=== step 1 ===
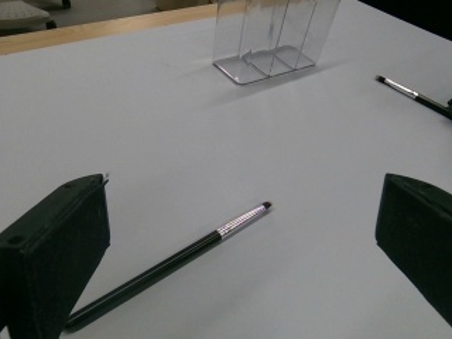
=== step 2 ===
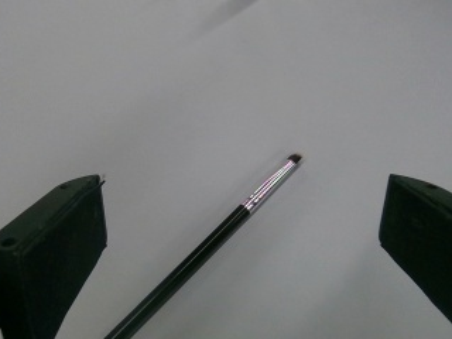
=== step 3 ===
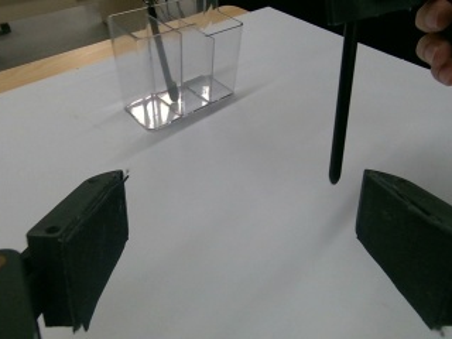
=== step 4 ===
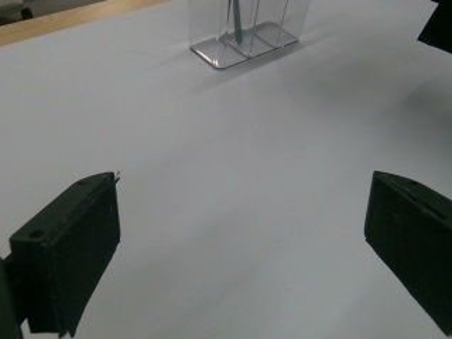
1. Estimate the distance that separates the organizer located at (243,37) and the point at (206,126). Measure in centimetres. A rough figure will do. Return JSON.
{"result_cm": 11}
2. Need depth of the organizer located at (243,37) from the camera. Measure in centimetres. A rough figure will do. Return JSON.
{"result_cm": 31}
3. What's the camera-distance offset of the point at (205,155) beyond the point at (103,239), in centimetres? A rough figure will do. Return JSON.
{"result_cm": 16}
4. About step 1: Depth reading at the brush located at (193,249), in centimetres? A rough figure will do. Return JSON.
{"result_cm": 20}
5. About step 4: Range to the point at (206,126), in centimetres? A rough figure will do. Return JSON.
{"result_cm": 27}
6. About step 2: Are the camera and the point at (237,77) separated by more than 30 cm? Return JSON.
{"result": false}
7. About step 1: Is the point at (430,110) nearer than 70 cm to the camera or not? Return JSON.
{"result": true}
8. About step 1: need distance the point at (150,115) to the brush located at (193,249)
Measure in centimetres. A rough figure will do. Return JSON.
{"result_cm": 15}
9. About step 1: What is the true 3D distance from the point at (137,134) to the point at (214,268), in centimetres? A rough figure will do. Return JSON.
{"result_cm": 14}
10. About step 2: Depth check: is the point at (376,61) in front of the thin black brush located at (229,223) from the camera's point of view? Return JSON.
{"result": false}
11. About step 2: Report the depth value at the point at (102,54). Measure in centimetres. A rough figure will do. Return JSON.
{"result_cm": 23}
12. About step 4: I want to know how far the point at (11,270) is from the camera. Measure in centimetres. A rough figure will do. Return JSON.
{"result_cm": 6}
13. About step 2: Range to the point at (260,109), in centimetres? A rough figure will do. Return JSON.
{"result_cm": 21}
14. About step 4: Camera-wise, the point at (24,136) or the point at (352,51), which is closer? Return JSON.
{"result": "point at (24,136)"}
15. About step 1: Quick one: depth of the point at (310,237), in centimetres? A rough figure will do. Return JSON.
{"result_cm": 22}
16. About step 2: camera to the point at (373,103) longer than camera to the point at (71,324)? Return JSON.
{"result": true}
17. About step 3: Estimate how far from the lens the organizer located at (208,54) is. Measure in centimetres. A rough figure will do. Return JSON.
{"result_cm": 31}
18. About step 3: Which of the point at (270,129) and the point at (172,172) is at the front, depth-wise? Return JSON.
{"result": "point at (172,172)"}
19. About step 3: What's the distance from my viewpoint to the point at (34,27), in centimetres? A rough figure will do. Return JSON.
{"result_cm": 181}
